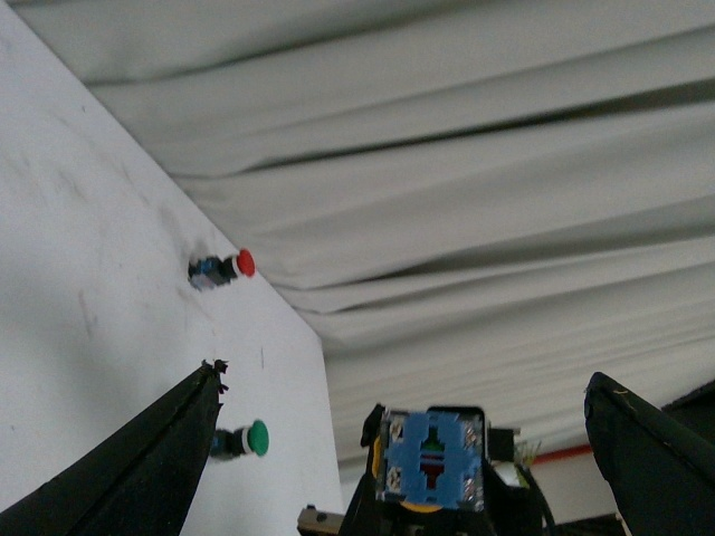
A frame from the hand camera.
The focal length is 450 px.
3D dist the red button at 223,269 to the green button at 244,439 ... 200 mm.
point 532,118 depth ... 526 mm.
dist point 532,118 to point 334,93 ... 247 mm.
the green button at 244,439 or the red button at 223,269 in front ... The green button.
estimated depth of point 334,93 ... 435 mm.
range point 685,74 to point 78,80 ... 639 mm.
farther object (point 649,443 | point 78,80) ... Point 78,80.
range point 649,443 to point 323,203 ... 556 mm.
